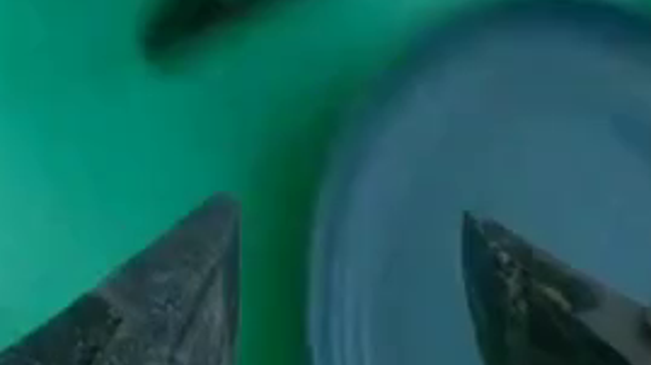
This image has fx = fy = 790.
1. which one closer to camera, point [313, 226] or point [586, 131]?
Of point [313, 226] and point [586, 131], the camera is closer to point [313, 226].
2. Point [30, 279] is it farther from camera than point [494, 39]?
no
3. Estimate how far from the lens point [514, 199] is.
The distance from the camera to point [514, 199] is 23.6 centimetres.
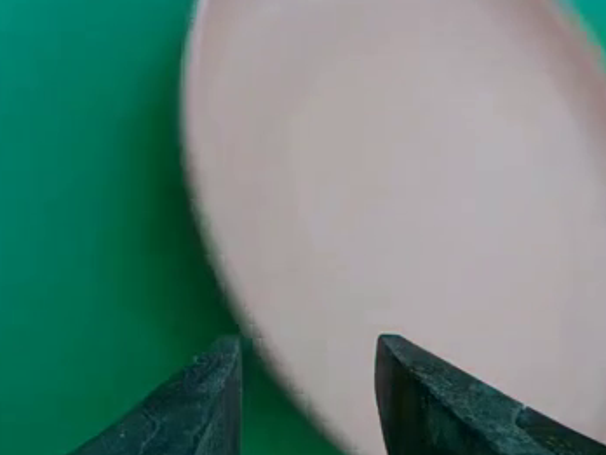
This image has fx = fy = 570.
4. which one closer to camera, point [403, 401] or point [270, 126]?
Of point [403, 401] and point [270, 126], the camera is closer to point [403, 401].
5. Point [444, 248] is it farther from camera than point [56, 265]?
yes
6. Estimate how far from the lens point [352, 349] is.
The distance from the camera to point [352, 349] is 16.3 centimetres.
